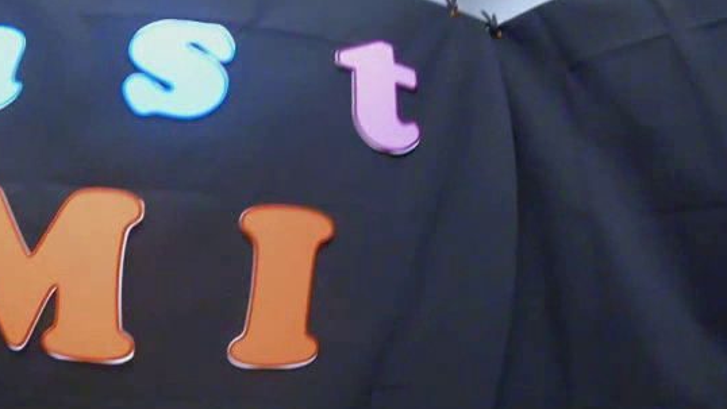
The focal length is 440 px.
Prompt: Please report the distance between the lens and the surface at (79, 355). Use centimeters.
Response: 54.3 cm

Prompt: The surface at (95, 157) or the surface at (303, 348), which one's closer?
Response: the surface at (95, 157)

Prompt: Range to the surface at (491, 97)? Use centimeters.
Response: 100.8 cm

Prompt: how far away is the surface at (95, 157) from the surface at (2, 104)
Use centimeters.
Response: 22.1 cm

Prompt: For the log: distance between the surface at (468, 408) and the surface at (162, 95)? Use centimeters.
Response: 92.9 cm

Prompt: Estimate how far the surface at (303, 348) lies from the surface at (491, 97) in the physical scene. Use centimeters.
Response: 76.8 cm

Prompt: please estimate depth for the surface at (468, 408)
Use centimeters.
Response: 85.0 cm

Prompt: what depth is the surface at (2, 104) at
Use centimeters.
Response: 56.3 cm

